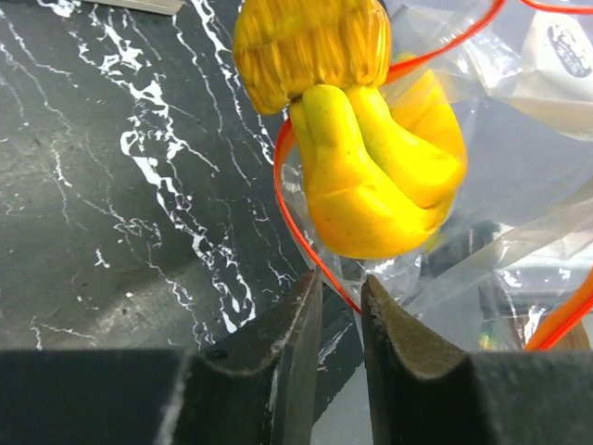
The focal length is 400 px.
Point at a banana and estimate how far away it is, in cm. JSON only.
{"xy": [426, 171], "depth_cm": 14.4}
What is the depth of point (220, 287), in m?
0.375
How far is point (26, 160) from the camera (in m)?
0.271
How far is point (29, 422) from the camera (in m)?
0.031
